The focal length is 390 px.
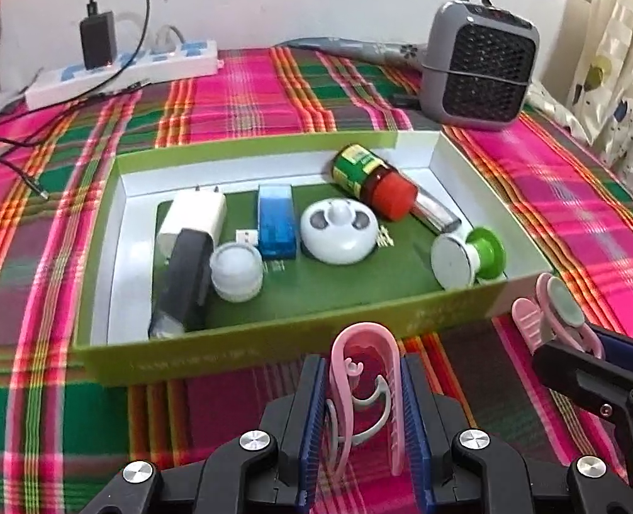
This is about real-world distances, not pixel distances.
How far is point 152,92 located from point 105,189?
0.778ft

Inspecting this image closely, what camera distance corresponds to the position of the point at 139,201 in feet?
0.819

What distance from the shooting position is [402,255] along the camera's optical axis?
232mm

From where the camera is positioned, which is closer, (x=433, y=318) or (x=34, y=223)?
(x=433, y=318)

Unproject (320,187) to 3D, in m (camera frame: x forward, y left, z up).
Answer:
(0.271, -0.002, 0.049)

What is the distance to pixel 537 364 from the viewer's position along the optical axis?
0.128 m

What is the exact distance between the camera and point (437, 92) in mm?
337

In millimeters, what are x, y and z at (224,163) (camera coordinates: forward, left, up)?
(255, 64, 63)

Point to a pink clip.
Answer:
(364,392)

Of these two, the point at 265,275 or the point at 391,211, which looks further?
the point at 391,211

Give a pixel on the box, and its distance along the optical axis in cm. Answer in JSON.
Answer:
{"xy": [291, 335], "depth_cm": 16.1}

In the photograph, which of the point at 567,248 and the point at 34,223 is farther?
the point at 567,248

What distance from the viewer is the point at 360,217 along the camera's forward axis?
0.727ft

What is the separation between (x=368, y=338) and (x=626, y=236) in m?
0.312

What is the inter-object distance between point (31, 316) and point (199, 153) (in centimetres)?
15.0

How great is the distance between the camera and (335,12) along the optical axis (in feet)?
1.640

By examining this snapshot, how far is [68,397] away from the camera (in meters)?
0.154

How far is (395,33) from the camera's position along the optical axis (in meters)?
0.535

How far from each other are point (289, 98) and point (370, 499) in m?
0.365
